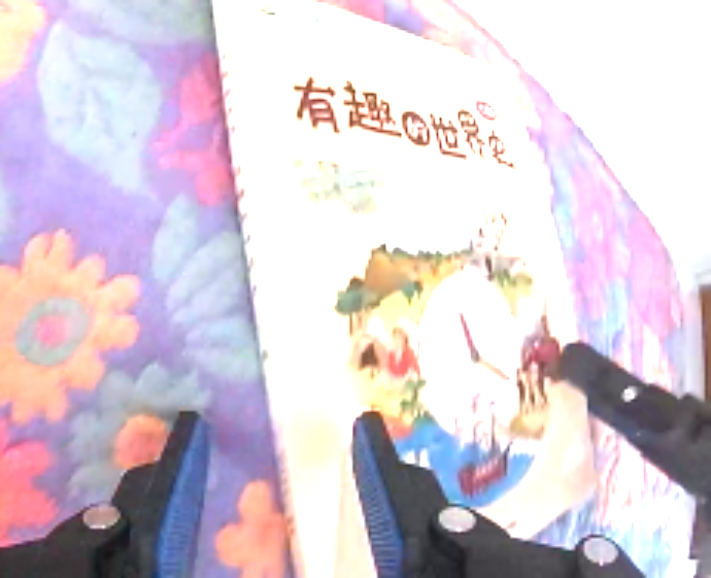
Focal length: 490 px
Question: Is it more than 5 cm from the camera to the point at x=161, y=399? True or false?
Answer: true

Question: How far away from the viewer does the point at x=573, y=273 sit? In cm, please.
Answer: about 26.1 cm

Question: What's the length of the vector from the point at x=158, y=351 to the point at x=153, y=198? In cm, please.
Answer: about 4.0 cm

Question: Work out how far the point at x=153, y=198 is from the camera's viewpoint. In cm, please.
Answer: about 11.9 cm

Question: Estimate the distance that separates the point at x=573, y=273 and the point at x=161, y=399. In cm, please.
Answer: about 23.2 cm

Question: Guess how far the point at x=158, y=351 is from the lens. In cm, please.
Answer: about 11.2 cm

